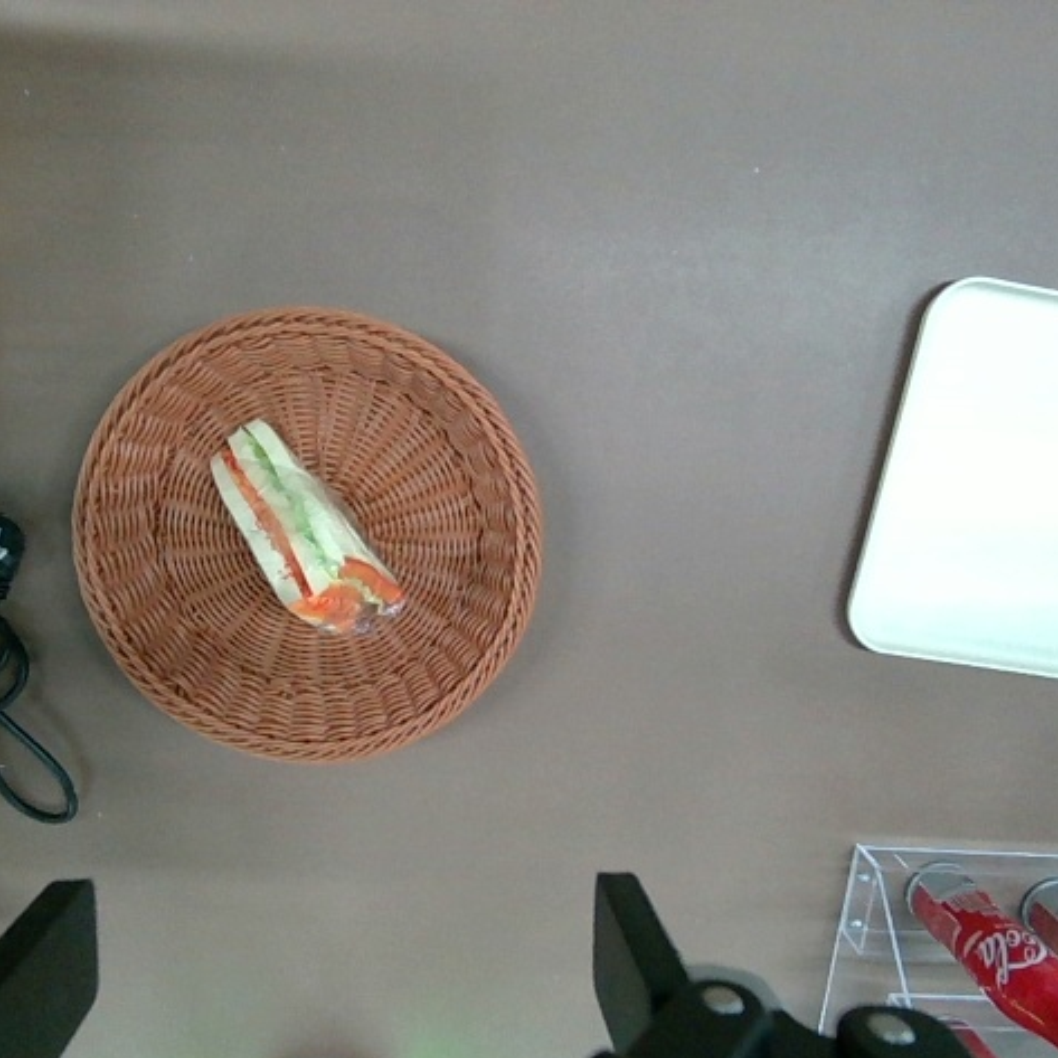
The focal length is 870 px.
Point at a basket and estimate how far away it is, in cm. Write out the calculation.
Position in the image: (175, 403)
Edges: (72, 535), (540, 535)
Span in the image = 540 − 72 = 468 px
Physical span ≈ 29.1 cm
Distance from the camera = focal length × physical span / span in the image = 870 × 29.1 / 468 = 54.1 cm
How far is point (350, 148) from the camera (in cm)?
55.4
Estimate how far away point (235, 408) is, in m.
0.562
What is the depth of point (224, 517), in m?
0.574
